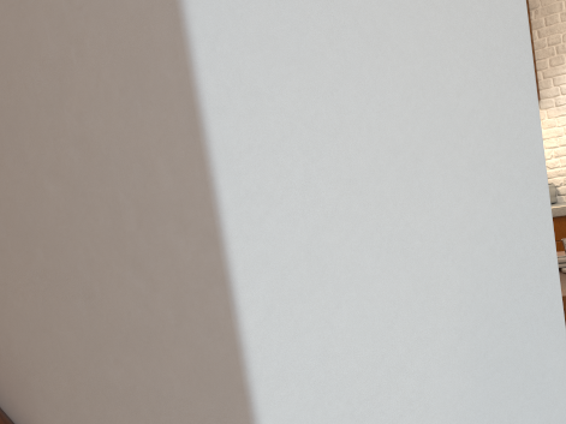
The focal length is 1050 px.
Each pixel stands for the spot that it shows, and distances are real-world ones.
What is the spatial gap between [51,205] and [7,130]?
86 millimetres

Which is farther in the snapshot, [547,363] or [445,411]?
[547,363]

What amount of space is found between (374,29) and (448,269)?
0.22 m

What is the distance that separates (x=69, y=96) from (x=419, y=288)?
34 cm

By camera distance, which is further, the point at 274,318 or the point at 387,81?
the point at 387,81

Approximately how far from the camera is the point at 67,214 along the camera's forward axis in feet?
2.98

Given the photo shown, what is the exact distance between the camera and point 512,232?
1034mm

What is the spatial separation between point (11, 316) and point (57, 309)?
0.27ft

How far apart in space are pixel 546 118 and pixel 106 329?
25.7 feet

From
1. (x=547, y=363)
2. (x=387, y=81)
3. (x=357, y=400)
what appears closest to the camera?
(x=357, y=400)

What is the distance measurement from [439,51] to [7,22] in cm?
38

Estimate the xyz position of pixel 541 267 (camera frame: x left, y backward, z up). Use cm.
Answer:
(-26, -106, -6)

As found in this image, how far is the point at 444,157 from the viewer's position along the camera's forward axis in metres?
0.97

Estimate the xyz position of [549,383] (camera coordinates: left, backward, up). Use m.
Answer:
(-0.27, -1.06, -0.17)

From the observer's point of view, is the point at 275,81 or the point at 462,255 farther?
the point at 462,255

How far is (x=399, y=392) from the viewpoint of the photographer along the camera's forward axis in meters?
0.89

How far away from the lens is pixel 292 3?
0.85 meters

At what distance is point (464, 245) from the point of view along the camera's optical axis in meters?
0.98

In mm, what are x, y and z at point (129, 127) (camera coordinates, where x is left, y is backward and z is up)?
(120, -833, 64)

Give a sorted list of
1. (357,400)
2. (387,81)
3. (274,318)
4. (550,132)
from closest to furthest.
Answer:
(274,318) → (357,400) → (387,81) → (550,132)

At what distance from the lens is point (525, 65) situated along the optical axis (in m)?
1.08

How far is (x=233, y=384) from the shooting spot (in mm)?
784

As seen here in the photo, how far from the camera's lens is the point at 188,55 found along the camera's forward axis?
776 mm
